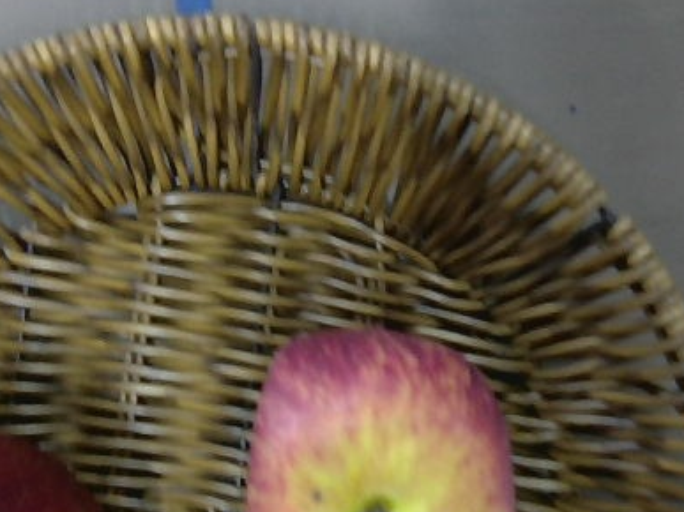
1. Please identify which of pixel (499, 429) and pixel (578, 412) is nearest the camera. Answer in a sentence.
Of pixel (499, 429) and pixel (578, 412), the shallower in depth is pixel (499, 429).
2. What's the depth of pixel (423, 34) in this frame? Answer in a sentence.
The distance between the lens and pixel (423, 34) is 223 millimetres.
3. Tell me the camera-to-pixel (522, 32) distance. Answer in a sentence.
Pixel (522, 32) appears at a camera distance of 223 millimetres.
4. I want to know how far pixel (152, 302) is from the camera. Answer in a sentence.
Pixel (152, 302) lies at roughly 218 millimetres from the camera.
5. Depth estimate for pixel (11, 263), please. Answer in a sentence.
Pixel (11, 263) has a depth from the camera of 215 millimetres.
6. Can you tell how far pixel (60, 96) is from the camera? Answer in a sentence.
Pixel (60, 96) appears at a camera distance of 194 millimetres.
